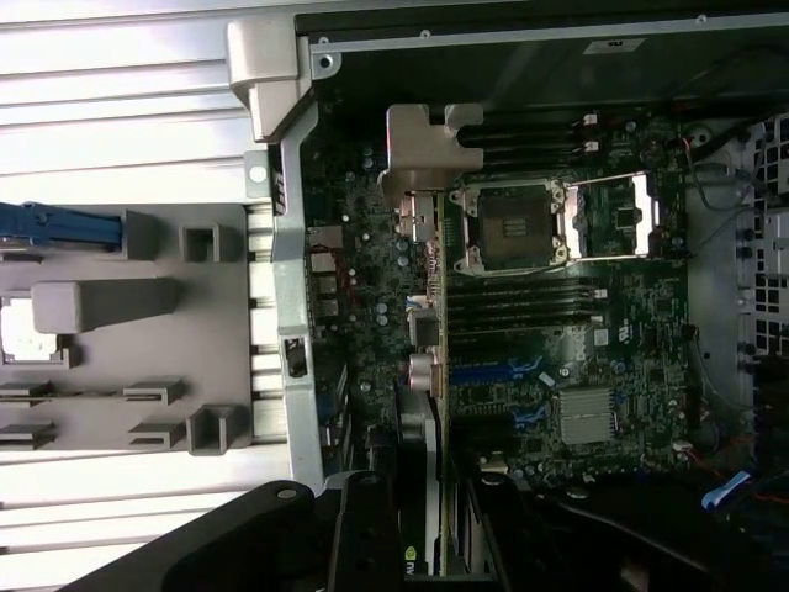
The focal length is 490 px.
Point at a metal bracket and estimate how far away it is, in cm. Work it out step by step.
Position in the image: (266, 56)
Endpoints: (231, 82), (309, 76)
Apparent size = √((309 − 231)² + (82 − 76)²) = 78 px
Real size ≈ 3.9 cm
Depth = focal length × real size ÷ apparent size = 490 × 3.9 ÷ 78 = 24.5 cm
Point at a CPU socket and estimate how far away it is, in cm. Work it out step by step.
Position in the image: (513, 222)
Endpoints: (463, 231), (562, 224)
Apparent size = √((562 − 463)² + (231 − 224)²) = 99 px
Real size ≈ 7.9 cm
Depth = focal length × real size ÷ apparent size = 490 × 7.9 ÷ 99 = 39.1 cm
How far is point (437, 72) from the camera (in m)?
0.282
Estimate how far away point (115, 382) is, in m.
0.407
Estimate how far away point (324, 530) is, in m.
0.100
